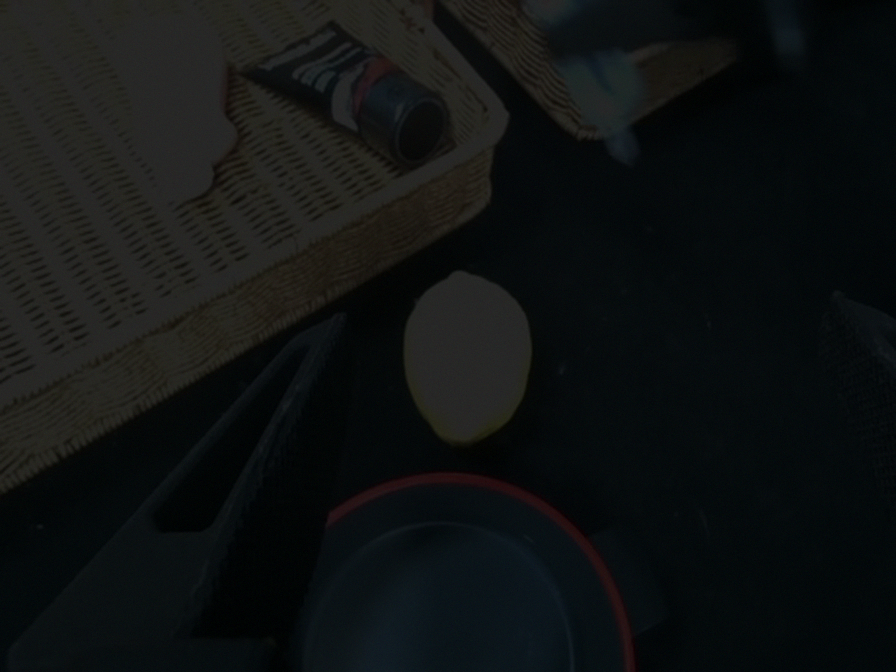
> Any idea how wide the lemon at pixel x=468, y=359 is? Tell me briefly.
67mm wide.
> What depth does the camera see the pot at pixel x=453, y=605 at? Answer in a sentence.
It's about 299mm away.
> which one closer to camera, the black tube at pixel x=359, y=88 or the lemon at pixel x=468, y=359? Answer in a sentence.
The nearer one is the lemon.
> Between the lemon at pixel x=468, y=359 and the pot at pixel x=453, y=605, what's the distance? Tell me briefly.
Best guess: 117mm.
